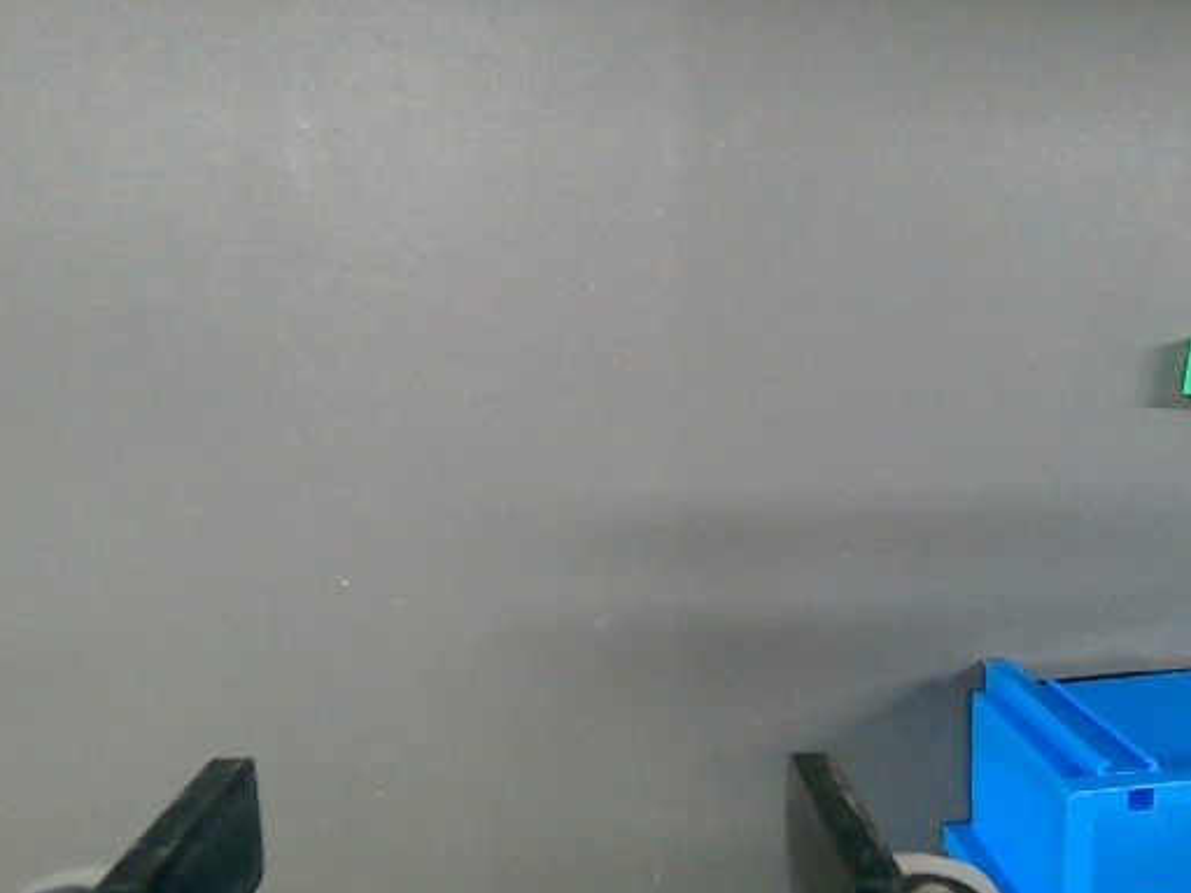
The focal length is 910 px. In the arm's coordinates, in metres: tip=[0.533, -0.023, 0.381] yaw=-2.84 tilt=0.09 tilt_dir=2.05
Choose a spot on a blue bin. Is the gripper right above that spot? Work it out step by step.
Blue bin: at (1143, 789)
Going straight down, the gripper lands at: (555, 467)
Error right in the picture ≈ 0.282 m
Error up in the picture ≈ -0.140 m
Picture right, in the arm's axes = (cos(yaw), sin(yaw)) = (cos(-2.84), sin(-2.84)) = (-0.955, -0.297)
Picture up, in the arm's axes = (-sin(yaw), cos(yaw)) = (0.297, -0.955)
Move = error right × picture right + error up × picture up = 0.282 × (-0.955, -0.297) + (-0.140) × (0.297, -0.955) = (-0.311, 0.050) m
Target = tip + move = (0.533, -0.023) + (-0.311, 0.050) = (0.222, 0.027) m
Distance to move = √((-0.311)² + 0.050²) = 0.315 m
Lined up (within 0.02 m)? 0.315 ≥ 0.02, so no
